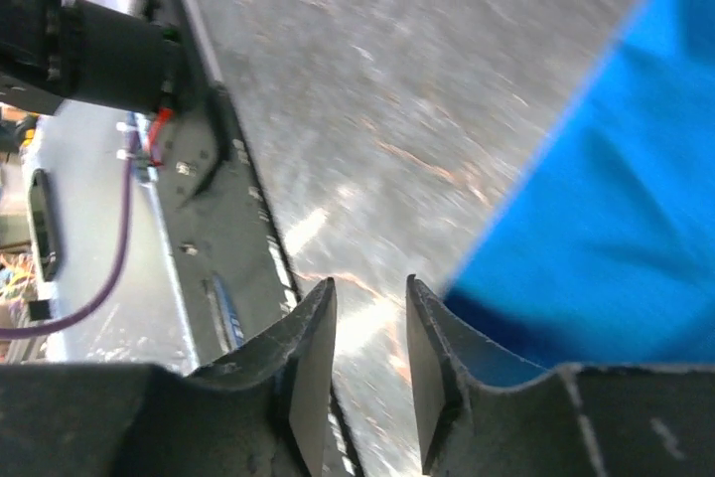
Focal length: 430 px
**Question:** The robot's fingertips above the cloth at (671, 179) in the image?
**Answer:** no

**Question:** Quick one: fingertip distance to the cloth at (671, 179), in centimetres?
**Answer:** 9.3 cm

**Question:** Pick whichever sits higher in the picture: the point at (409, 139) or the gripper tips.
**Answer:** the point at (409, 139)

